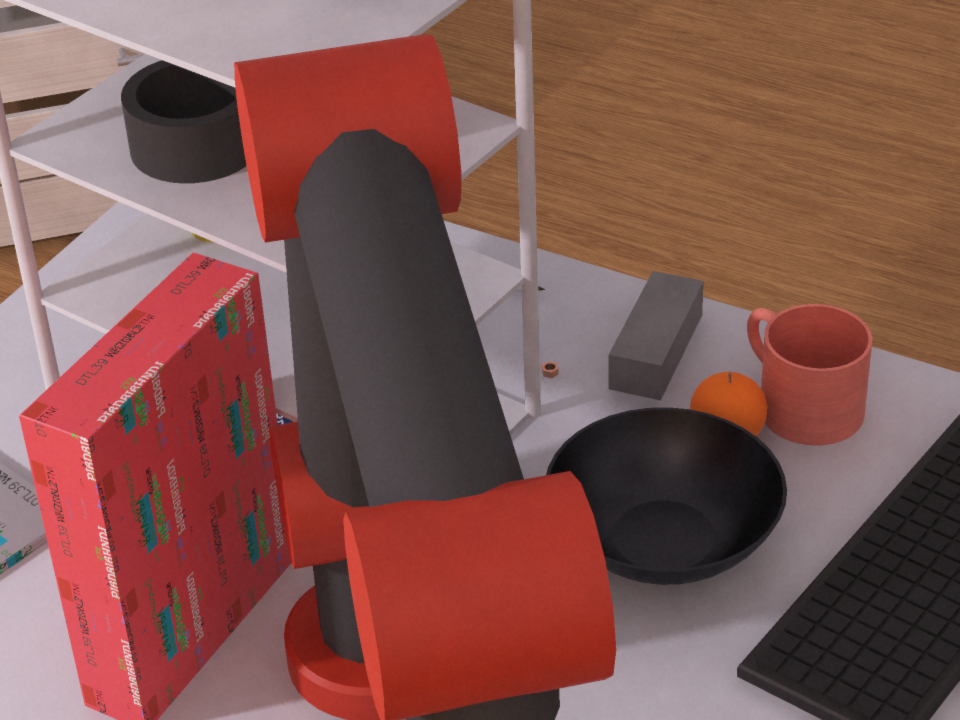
Report the depth value at the box at pixel <161, 486>. [feet] Round it. Tell me briefly.
Answer: The depth of the box at pixel <161, 486> is 5 ft.
The mug at pixel <808, 391> — depth? [feet] Round it. Answer in a sentence.
Answer: The camera sees the mug at pixel <808, 391> at a depth of 6 ft.
depth from camera for the bowl at pixel <675, 492>
[feet] Round it. Answer in a sentence.
Answer: The camera sees the bowl at pixel <675, 492> at a depth of 5 ft.
please estimate depth for the point at <598, 235>
[feet] Round it. Answer in a sentence.
Answer: The camera is separated from the point at <598, 235> by 10 ft.
Estimate depth: the point at <853, 594>. [feet] Round it. Tell me briefly.
Answer: The scene depth at the point at <853, 594> is 5 ft.
Could you estimate how far the point at <29, 522> is from the camera? [feet] Round it. Answer in a sentence.
Answer: The distance from the camera to the point at <29, 522> is 5 ft.
The point at <649, 364> is how far from the camera? [feet] Round it. Answer in a sentence.
Answer: The photo places the point at <649, 364> at a depth of 6 ft.
Find the depth of the point at <115, 63>. [feet] Round it. Tell me briefly.
Answer: The point at <115, 63> is at a depth of 9 ft.
